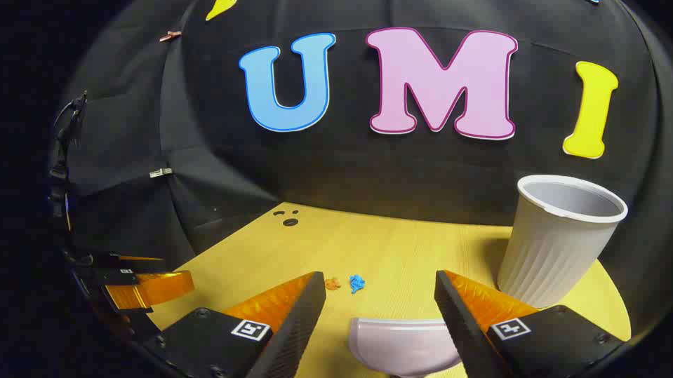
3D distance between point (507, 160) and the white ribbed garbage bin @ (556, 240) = 33.1 centimeters
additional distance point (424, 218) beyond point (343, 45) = 16.8 centimeters
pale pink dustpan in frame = true
